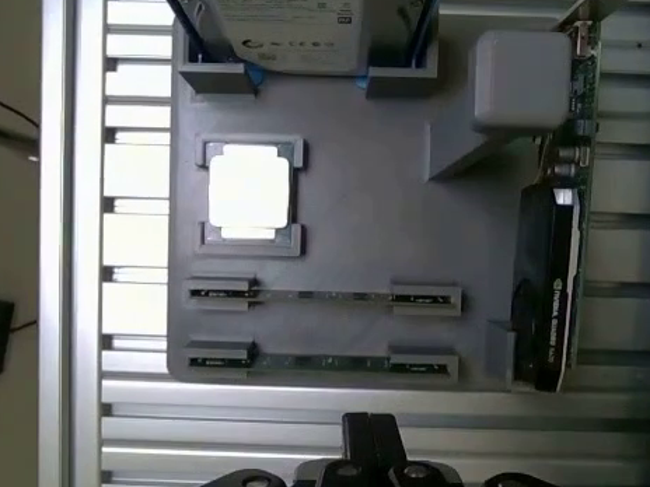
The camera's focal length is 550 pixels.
Input: Find the depth of the spot at (51, 151).
Output: 319 mm, roughly.
Input: Find the depth of the spot at (164, 4).
Output: 321 mm, roughly.
Input: Find the depth of the spot at (471, 444).
Output: 313 mm, roughly.
Input: Find the depth of the spot at (182, 7).
Output: 233 mm, roughly.
